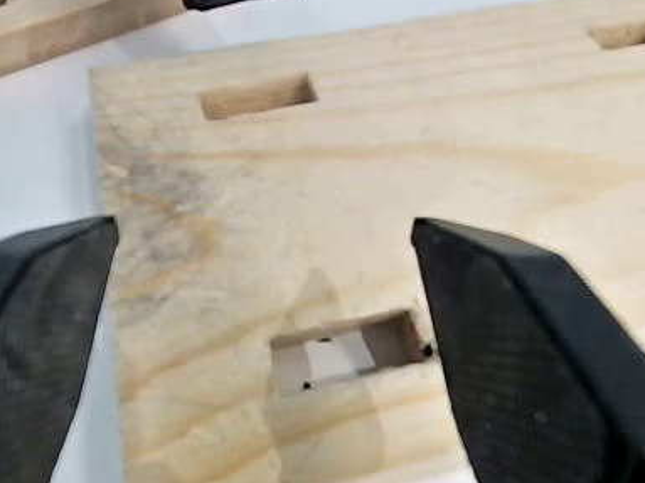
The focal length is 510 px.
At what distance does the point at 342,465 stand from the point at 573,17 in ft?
0.56

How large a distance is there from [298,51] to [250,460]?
0.407 ft

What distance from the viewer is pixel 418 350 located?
4.86 inches

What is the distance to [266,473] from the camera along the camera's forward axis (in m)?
0.10

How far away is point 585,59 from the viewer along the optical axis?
177 millimetres

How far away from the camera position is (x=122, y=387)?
10.4 centimetres

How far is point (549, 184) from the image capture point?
0.483 ft

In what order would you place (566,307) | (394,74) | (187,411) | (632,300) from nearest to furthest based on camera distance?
(566,307)
(187,411)
(632,300)
(394,74)

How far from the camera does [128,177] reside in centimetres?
13.1

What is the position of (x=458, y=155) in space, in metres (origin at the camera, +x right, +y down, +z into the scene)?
(0.038, -0.024, 0.149)

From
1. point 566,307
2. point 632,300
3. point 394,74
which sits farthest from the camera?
point 394,74

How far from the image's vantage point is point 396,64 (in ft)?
0.55

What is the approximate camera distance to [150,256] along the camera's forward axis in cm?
12.0

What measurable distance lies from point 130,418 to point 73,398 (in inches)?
0.96

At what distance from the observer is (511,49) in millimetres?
176

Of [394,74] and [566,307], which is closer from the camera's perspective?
[566,307]

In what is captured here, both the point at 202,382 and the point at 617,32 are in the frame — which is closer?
the point at 202,382

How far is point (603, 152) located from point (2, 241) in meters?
0.15

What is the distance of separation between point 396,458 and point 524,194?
7.7 cm

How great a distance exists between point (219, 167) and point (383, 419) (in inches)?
2.93

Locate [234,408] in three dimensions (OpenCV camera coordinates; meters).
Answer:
(-0.018, 0.034, 0.106)

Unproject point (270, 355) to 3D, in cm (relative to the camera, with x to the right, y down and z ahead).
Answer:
(-1.2, 2.5, 11.4)
